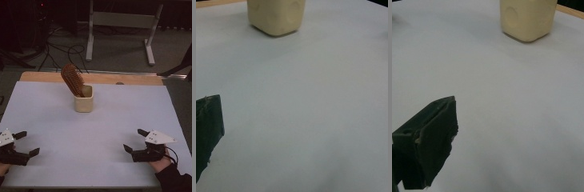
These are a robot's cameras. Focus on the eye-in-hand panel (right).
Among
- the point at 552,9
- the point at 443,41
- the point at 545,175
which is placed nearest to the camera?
the point at 545,175

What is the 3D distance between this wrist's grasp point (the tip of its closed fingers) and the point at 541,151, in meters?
0.080

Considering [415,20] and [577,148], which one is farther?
[415,20]

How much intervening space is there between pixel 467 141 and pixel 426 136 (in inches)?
4.71

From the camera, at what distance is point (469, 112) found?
8.26 inches

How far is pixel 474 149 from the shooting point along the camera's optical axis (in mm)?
177

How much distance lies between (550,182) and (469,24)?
0.340 metres

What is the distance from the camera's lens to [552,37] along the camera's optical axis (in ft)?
1.059

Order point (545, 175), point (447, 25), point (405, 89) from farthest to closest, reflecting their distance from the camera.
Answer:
point (447, 25) > point (405, 89) > point (545, 175)

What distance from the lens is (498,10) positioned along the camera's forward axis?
0.428 meters

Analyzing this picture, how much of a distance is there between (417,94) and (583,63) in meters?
0.248

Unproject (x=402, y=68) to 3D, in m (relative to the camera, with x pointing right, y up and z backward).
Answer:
(-0.128, 0.042, -0.282)

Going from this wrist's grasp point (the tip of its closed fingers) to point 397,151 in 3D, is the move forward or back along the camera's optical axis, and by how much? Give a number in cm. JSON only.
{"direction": "back", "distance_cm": 4.5}

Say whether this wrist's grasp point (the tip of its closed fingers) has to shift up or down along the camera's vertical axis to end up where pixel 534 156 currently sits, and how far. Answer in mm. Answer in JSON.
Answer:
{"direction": "down", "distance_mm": 52}

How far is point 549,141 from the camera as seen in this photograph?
0.567 ft

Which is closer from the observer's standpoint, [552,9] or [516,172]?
[516,172]

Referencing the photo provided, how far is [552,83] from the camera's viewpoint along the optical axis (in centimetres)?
23.3

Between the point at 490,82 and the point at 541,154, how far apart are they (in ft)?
0.393

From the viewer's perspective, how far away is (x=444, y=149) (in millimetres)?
79

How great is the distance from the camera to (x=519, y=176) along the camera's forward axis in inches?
6.01

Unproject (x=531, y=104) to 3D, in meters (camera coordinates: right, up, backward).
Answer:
(0.054, -0.010, -0.209)

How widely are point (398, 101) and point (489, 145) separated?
0.439ft

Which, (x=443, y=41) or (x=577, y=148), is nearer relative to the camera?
(x=577, y=148)

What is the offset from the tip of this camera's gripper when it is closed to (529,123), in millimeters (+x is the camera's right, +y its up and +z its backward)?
(22, -24, -81)

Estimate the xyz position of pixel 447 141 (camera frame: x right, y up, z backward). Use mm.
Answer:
(-18, -21, -82)

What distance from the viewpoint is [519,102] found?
213mm

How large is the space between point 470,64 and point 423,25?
18.3 centimetres
